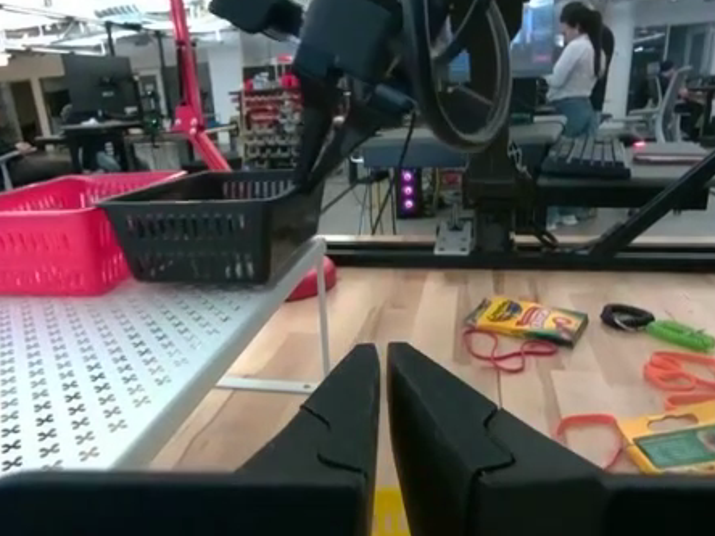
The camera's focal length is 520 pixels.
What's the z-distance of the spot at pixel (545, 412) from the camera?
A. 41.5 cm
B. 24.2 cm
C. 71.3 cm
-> A. 41.5 cm
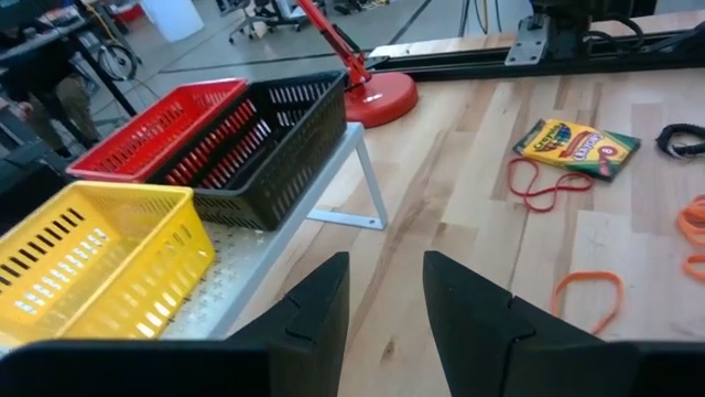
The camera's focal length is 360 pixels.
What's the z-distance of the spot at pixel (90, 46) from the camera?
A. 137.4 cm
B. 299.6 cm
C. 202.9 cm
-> B. 299.6 cm
